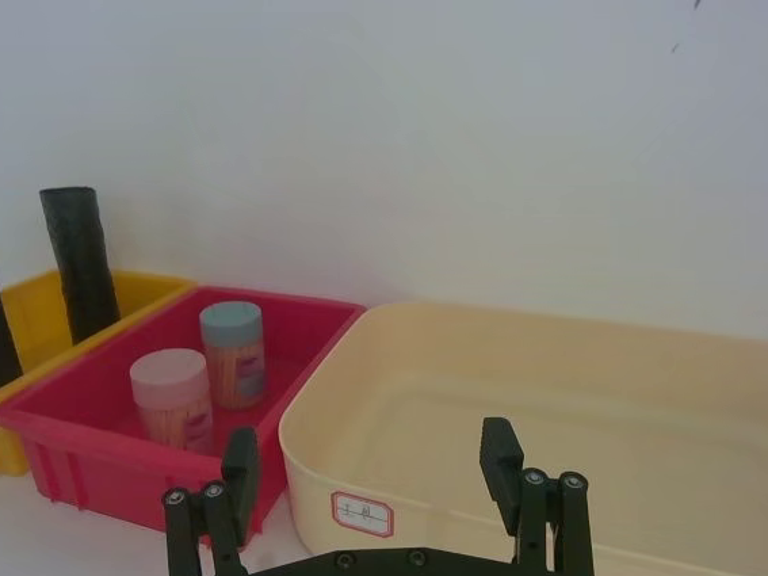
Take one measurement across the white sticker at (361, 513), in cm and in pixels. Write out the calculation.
True span ≈ 3.1 cm
Edges: (332, 505), (393, 523)
Apparent span = √((393 - 332)² + (523 - 505)²) = 64 px
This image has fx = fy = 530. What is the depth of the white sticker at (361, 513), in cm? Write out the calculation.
Distance from the camera = focal length · true span / apparent span = 530 · 3.1 / 64 = 25.7 cm
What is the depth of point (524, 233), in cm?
43.0
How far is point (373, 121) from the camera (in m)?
0.43
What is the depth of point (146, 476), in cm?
30.6
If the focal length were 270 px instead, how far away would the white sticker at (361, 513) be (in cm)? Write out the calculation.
Distance from the camera = focal length · true span / apparent span = 270 · 3.1 / 64 = 13.1 cm
